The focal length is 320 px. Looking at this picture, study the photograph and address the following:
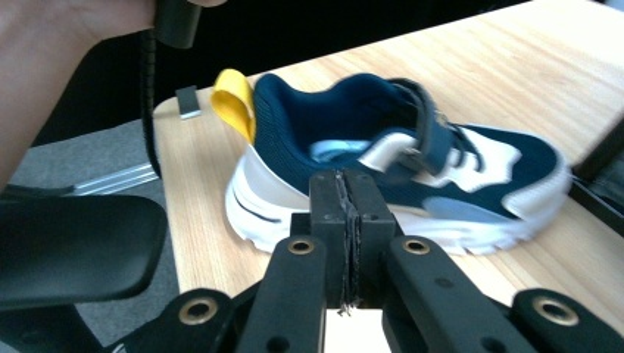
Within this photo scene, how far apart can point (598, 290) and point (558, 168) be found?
0.251 ft

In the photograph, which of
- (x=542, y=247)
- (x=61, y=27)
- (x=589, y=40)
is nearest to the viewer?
(x=61, y=27)

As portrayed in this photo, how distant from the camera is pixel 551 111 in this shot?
298mm

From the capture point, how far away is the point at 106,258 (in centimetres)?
24.2

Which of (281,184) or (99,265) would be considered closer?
(281,184)

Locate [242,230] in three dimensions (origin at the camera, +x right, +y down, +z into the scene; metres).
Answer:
(-0.045, 0.035, 0.210)

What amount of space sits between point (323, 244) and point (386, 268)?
1.7 cm

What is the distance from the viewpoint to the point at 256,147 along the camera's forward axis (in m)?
0.177

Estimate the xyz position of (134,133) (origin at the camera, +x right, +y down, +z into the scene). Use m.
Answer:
(-0.697, -0.174, 1.259)

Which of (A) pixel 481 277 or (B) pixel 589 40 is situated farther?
(B) pixel 589 40

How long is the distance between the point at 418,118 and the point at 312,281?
0.412ft

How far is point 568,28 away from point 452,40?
0.488 feet

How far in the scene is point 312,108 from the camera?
0.196m

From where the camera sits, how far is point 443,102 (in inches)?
12.38

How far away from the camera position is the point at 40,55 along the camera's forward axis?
0.179m

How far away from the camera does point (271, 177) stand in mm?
182

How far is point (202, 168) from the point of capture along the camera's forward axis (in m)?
0.273

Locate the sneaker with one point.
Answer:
(383,177)
